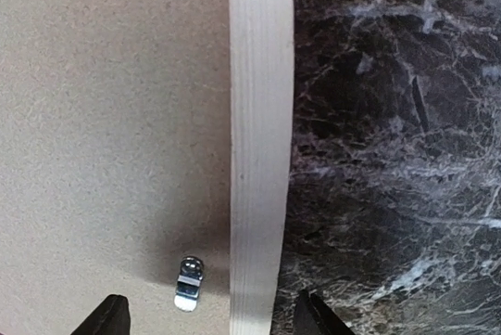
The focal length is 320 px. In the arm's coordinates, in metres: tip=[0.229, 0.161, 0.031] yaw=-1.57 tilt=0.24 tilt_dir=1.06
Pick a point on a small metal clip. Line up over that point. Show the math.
Small metal clip: at (192, 265)
Going straight down, the gripper lands at: (224, 271)
Gap right in the picture ≈ -0.012 m
Gap up in the picture ≈ 0.001 m
Picture right, in the arm's axes = (cos(yaw), sin(yaw)) = (cos(-1.57), sin(-1.57)) = (0.001, -1.000)
Picture up, in the arm's axes = (-sin(yaw), cos(yaw)) = (1.000, 0.001)
Move = gap right × picture right + gap up × picture up = -0.012 × (0.001, -1.000) + 0.001 × (1.000, 0.001) = (0.001, 0.012) m
Target = tip + move = (0.229, 0.161) + (0.001, 0.012) = (0.230, 0.173) m
Distance to move = √(0.001² + 0.012²) = 0.012 m
Lined up to begin with (within 0.02 m)? 0.012 < 0.02, so yes
